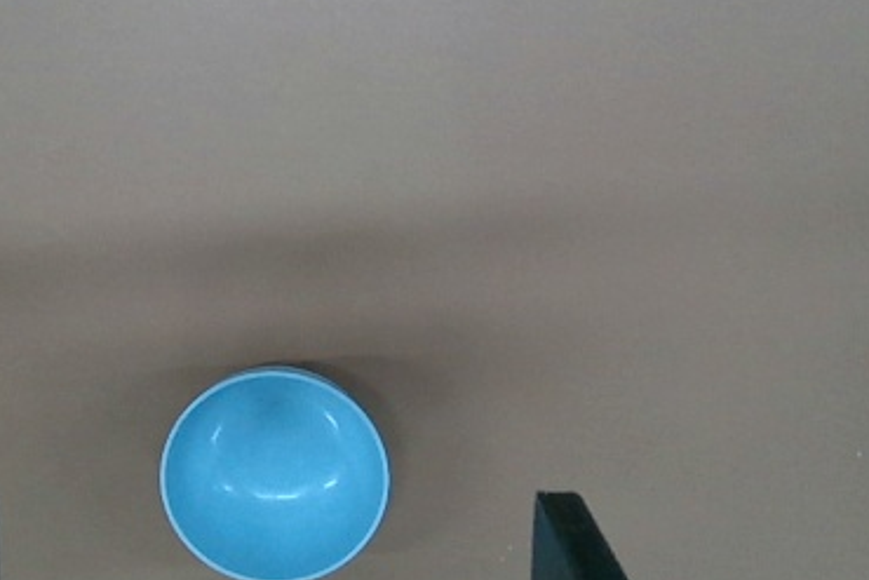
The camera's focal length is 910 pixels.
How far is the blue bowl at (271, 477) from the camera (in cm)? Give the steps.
Physical size ≈ 13.1 cm
Edge pixels: (196, 399), (354, 557)
Size in the image = sqrt((354 - 196)^2 + (557 - 399)^2) = 223 px
Depth = focal length * physical size / size in the image = 910 * 13.1 / 223 = 53.5 cm
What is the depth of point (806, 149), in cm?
55.8
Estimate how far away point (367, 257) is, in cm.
56.9
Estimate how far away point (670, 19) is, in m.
0.547
